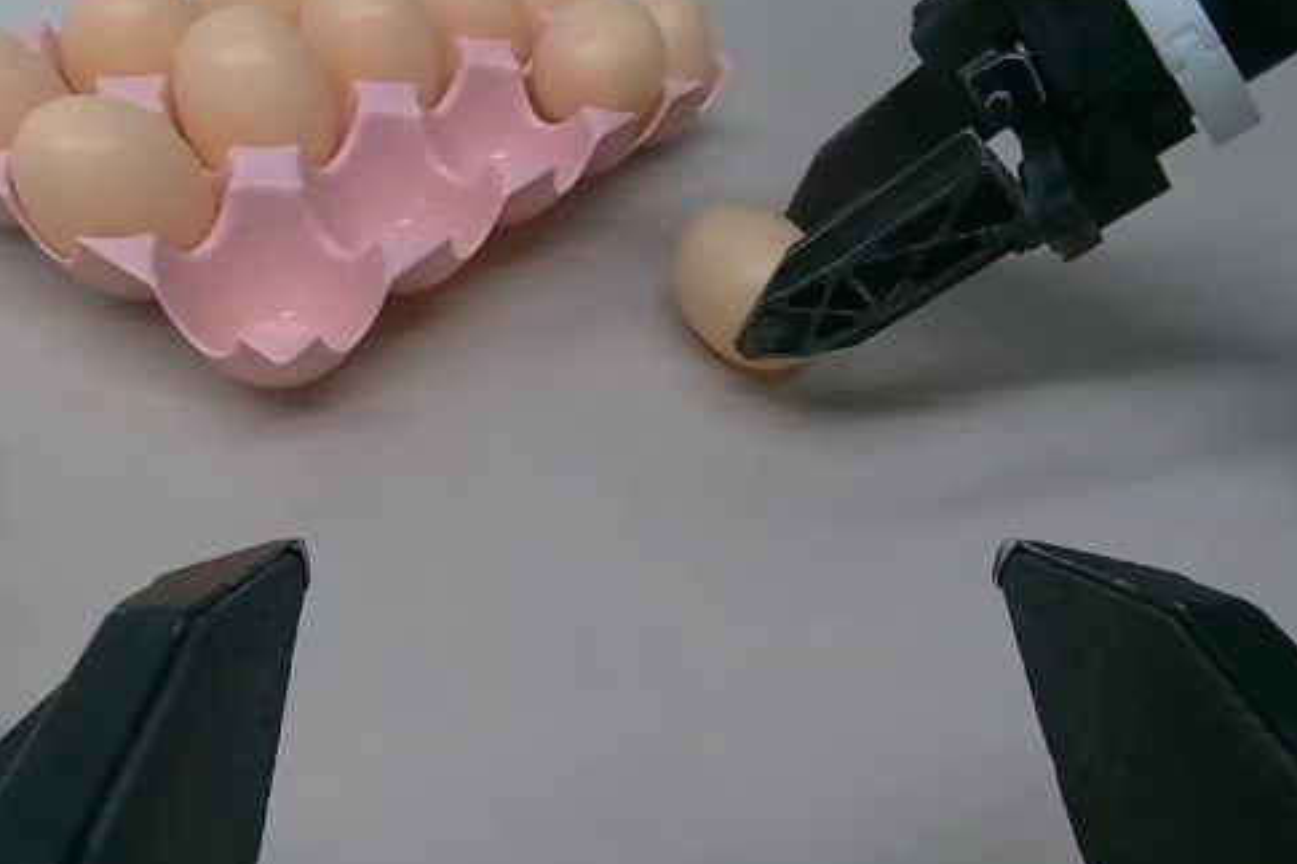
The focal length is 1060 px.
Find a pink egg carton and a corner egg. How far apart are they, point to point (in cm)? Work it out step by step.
Pink egg carton: at (300, 263), depth ≈ 24.9 cm
Corner egg: at (247, 78), depth ≈ 25.2 cm
Gap in the image plane ≈ 4.8 cm
Depth gap = 25.2 - 24.9 = 0.3 cm
Total distance = √(gap in the image plane² + depth gap²) = √(4.8² + 0.3²) = 4.8 cm
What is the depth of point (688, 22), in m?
0.33
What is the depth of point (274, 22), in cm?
26.2
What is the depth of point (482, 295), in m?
0.28
